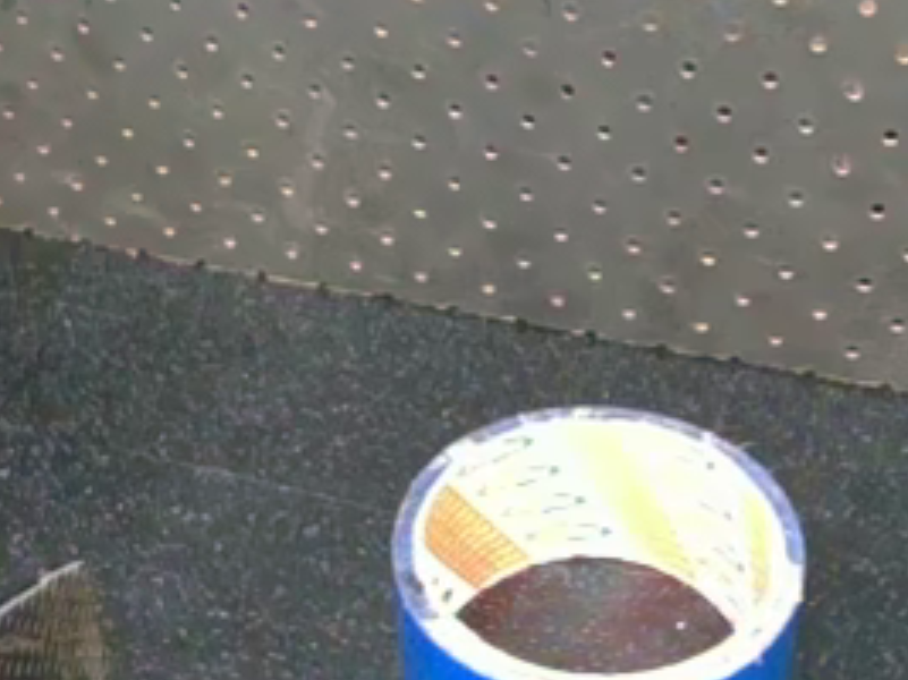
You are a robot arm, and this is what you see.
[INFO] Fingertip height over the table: 160 mm
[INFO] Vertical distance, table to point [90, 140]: 45 mm
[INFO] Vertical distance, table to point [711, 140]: 81 mm
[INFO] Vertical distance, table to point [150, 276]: 0 mm
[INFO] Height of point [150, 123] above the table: 56 mm
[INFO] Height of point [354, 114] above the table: 71 mm
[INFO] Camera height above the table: 236 mm
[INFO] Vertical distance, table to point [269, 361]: 0 mm
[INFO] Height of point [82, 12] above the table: 95 mm
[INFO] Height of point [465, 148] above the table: 65 mm
